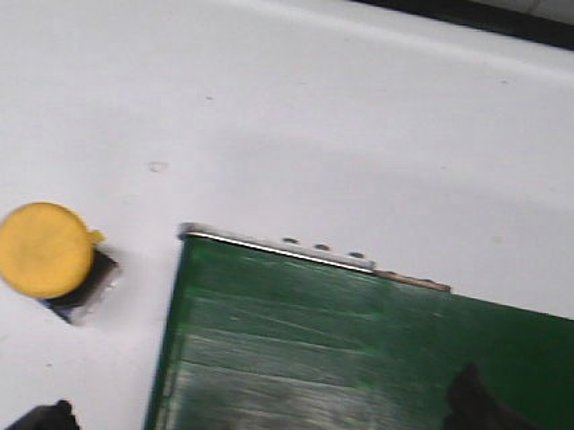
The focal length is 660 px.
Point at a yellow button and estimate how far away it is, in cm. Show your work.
Position in the image: (45, 242)
Edge pixels: (22, 291), (64, 207)
Size in the image = sqrt((64 - 22)^2 + (291 - 207)^2) = 94 px
True size ≈ 3.7 cm
Depth = focal length * true size / size in the image = 660 * 3.7 / 94 = 26.0 cm
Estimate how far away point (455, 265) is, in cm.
34.5
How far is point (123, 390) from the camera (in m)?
0.32
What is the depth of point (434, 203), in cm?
35.0
